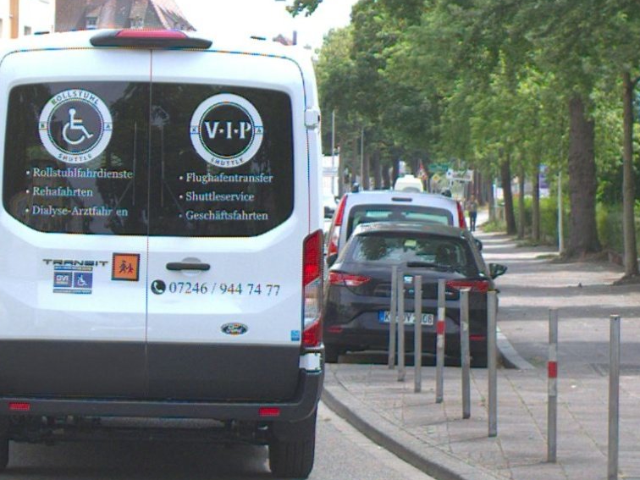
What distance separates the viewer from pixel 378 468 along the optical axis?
687 inches

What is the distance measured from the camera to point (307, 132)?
15.4 m

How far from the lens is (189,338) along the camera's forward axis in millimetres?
15189

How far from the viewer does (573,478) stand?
16.0 m

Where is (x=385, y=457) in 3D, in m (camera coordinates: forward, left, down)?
(18.32, -0.41, 1.36)

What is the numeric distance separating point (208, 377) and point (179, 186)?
1010 mm

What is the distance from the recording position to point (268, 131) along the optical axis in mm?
15231

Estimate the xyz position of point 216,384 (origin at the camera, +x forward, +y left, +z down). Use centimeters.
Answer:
(1514, 54, 75)

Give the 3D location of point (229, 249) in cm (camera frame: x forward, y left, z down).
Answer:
(1525, 48, 5)

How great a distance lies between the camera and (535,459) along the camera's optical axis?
1704cm

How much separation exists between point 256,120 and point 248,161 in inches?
14.7

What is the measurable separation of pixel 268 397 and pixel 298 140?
137 centimetres

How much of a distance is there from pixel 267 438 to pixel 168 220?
5.48ft

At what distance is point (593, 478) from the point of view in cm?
1600

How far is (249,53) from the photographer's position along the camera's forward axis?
50.4 ft

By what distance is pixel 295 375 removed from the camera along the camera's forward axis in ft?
49.9
